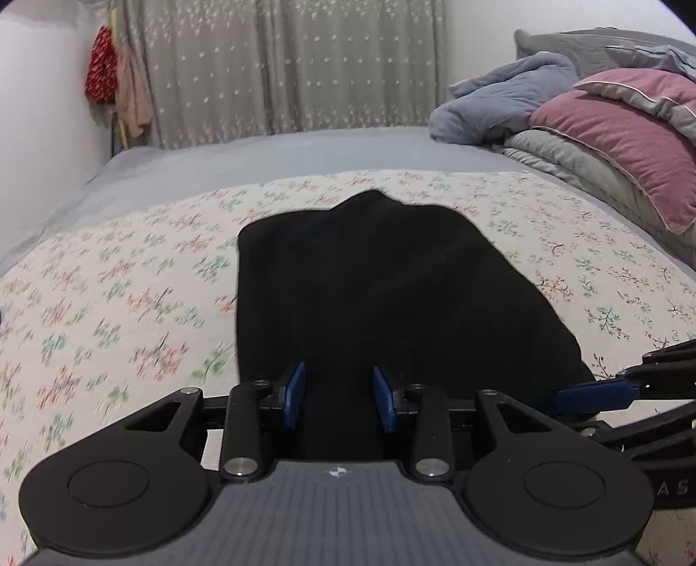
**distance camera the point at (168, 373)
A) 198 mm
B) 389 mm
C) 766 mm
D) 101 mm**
A

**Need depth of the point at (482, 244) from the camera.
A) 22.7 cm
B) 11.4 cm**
A

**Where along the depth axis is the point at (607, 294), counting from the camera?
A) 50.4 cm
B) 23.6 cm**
B

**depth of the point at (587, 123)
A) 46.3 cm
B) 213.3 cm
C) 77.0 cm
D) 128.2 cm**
A

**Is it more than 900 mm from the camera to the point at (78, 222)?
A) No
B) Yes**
A

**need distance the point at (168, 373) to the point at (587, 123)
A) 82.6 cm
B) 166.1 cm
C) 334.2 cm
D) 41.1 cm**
A

